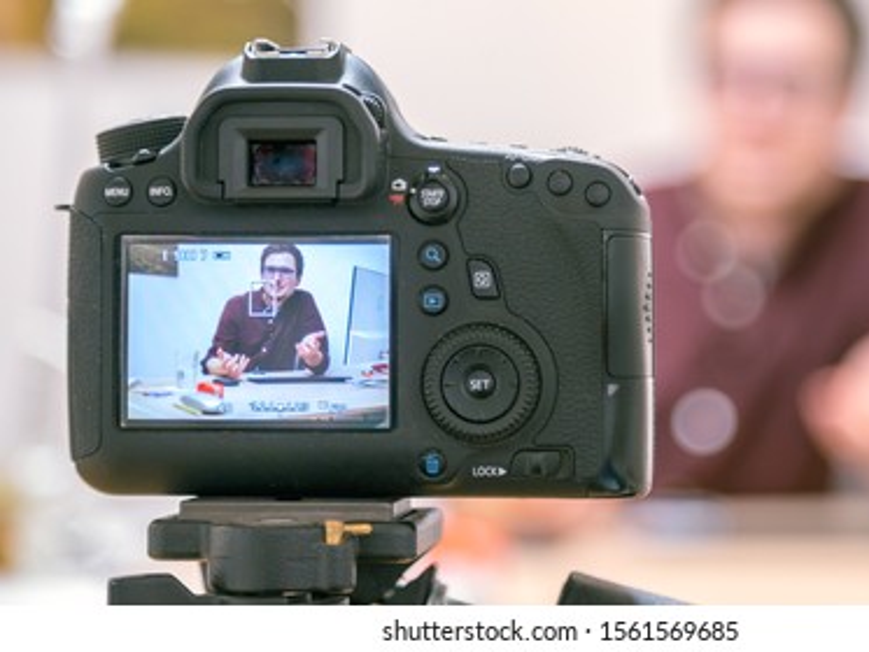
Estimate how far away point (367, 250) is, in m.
0.730
